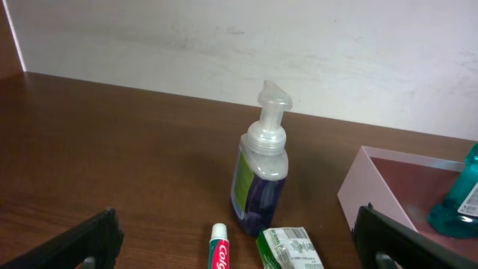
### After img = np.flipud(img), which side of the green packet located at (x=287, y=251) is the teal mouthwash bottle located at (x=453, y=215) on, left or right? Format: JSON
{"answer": "right"}

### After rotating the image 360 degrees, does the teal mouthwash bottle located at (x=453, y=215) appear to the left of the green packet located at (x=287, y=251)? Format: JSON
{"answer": "no"}

